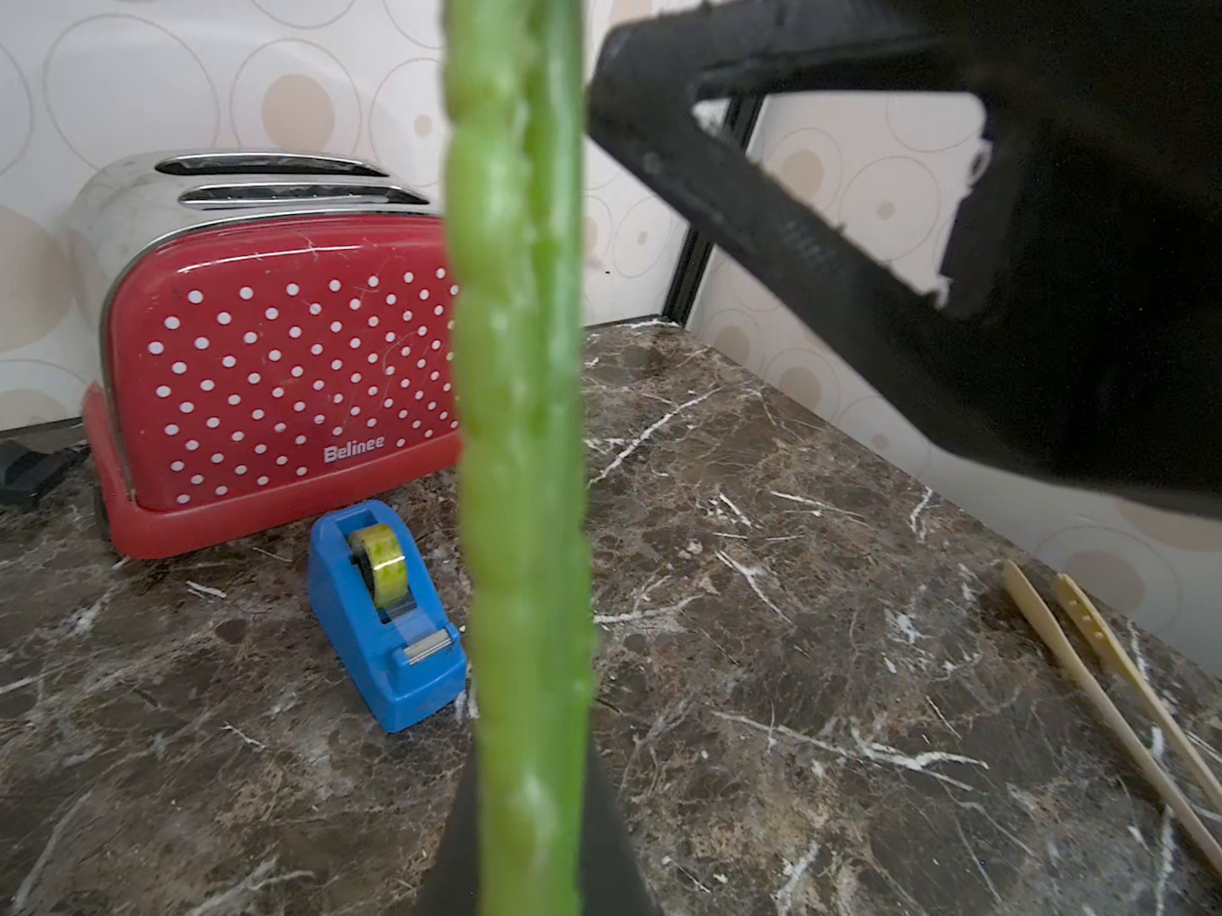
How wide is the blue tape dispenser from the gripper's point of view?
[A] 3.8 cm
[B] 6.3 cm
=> B
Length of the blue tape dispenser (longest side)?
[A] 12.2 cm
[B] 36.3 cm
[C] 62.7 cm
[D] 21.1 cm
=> A
